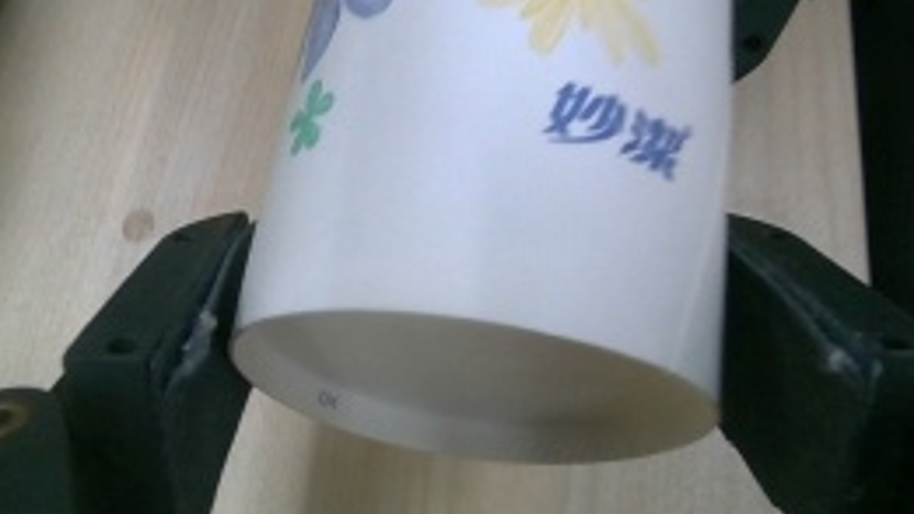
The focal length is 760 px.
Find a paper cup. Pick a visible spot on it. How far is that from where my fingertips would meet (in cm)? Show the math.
Where the fingertips would meet: at (465, 267), depth ≈ 11.4 cm
Paper cup: at (485, 298), depth ≈ 5.8 cm
Forward = object depth - fingertip depth = 5.8 - 11.4 = -5.6 cm
Right of the fingertips ≈ -0.3 cm
Down from the fingertips ≈ -0.1 cm
Straight-line distance = √(forward² + right² + down²) = √((-5.6)² + (-0.3)² + (-0.1)²) = 5.6 cm
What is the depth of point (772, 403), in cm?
7.3
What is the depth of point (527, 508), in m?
0.138
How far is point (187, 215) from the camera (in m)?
0.152
